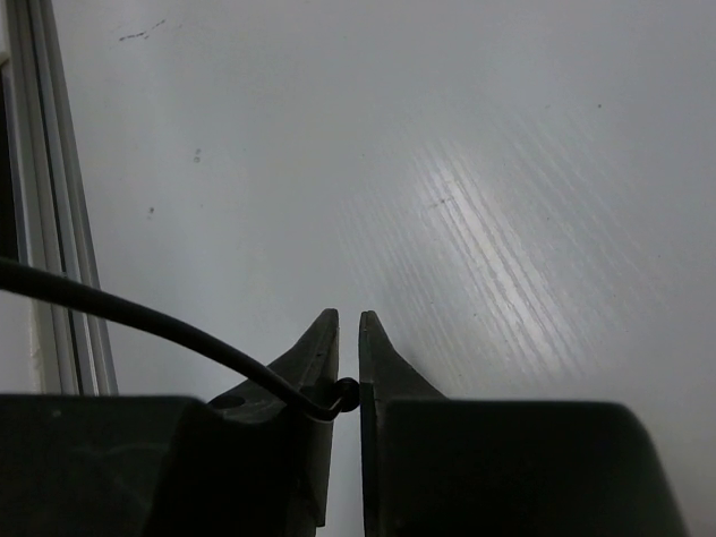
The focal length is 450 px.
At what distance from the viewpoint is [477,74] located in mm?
194

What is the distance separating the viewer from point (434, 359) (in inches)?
6.66

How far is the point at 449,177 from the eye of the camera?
18.6cm

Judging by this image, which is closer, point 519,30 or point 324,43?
point 519,30

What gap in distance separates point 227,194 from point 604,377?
0.616ft

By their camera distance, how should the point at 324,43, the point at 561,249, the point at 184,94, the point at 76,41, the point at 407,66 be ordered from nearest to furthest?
the point at 561,249 → the point at 407,66 → the point at 324,43 → the point at 184,94 → the point at 76,41

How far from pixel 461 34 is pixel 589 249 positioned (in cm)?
11.6

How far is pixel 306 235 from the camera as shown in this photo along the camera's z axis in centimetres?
20.6

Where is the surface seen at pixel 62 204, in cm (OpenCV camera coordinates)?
(-18.8, -4.1, 28.3)

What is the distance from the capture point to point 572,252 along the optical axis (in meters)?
0.160

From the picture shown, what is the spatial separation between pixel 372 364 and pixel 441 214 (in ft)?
0.337

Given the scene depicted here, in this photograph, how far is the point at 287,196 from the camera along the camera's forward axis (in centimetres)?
21.6

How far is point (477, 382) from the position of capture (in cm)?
16.1

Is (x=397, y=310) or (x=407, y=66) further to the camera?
(x=407, y=66)

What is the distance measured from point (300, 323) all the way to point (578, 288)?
112mm

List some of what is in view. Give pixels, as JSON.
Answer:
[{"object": "thin black cable", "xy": [142, 318]}]

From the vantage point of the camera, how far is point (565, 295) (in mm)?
157

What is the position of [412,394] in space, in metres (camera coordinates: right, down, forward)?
(0.010, 0.022, 0.079)
